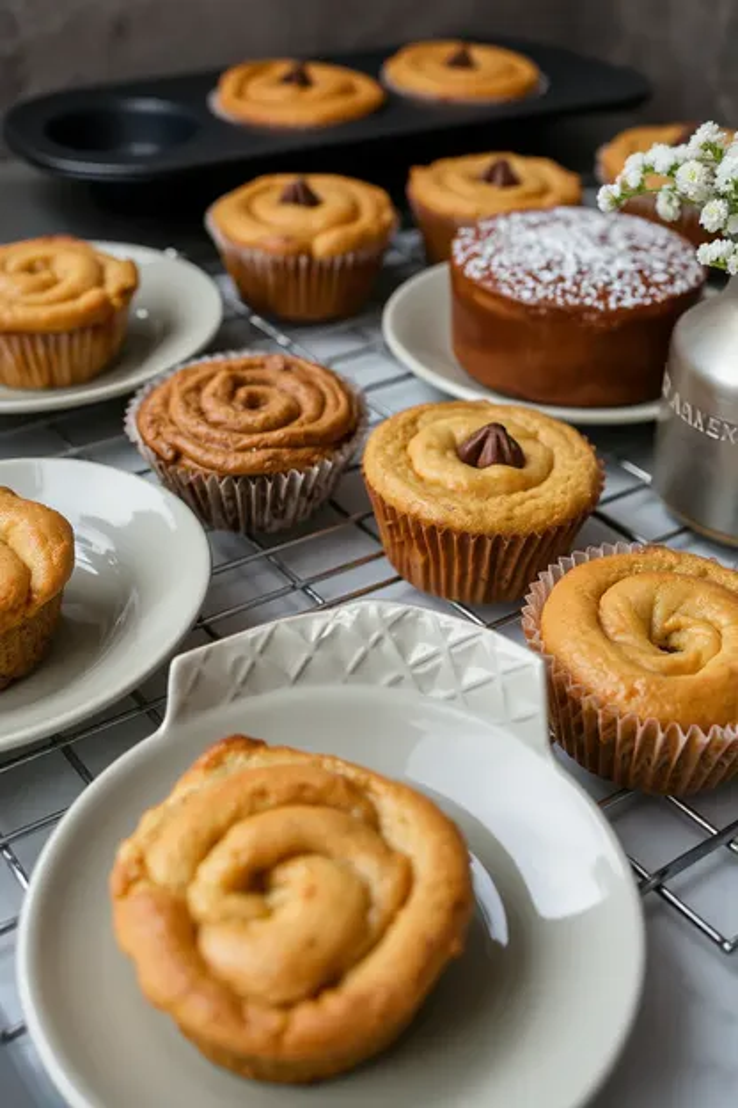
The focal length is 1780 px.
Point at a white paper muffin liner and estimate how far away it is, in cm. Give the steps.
Location: (249, 489)
Edge pixels: (128, 437), (332, 490)
Span in pixels = √((332 − 128)² + (490 − 437)²) = 211 px
True span ≈ 6.5 cm
Depth = focal length × true span / span in pixels = 1780 × 6.5 / 211 = 54.8 cm
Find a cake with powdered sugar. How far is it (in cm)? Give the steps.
Location: (570, 304)
Edge pixels: (453, 306), (698, 297)
Span in pixels = √((698 − 453)² + (306 − 297)²) = 245 px
True span ≈ 8.1 cm
Depth = focal length × true span / span in pixels = 1780 × 8.1 / 245 = 58.8 cm
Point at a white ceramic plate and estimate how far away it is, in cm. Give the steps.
Location: (439, 361)
Edge pixels: (385, 308), (648, 421)
Span in pixels = √((648 − 385)² + (421 − 308)²) = 286 px
True span ≈ 10.4 cm
Depth = focal length × true span / span in pixels = 1780 × 10.4 / 286 = 64.7 cm
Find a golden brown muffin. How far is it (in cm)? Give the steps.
Location: (291, 910)
Edge pixels: (114, 895), (465, 920)
Span in pixels = √((465 − 114)² + (920 − 895)²) = 352 px
True span ≈ 7.9 cm
Depth = focal length × true span / span in pixels = 1780 × 7.9 / 352 = 39.9 cm
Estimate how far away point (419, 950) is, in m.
0.393
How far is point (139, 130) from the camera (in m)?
0.758
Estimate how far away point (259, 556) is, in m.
0.551
